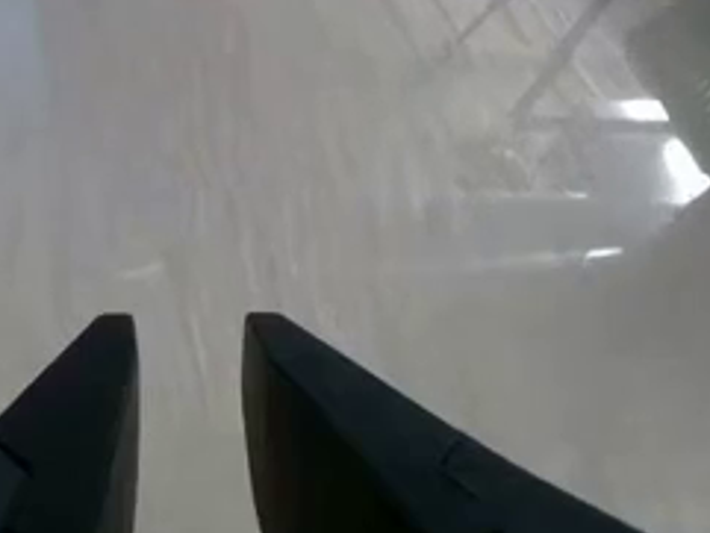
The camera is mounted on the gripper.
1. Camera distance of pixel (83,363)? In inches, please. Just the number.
3.5
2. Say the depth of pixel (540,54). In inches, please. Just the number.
13.8
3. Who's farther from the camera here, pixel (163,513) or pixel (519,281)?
pixel (519,281)
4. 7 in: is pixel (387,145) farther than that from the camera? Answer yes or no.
Yes.
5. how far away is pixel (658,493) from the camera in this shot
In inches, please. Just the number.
9.8
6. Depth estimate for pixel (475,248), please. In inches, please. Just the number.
11.0
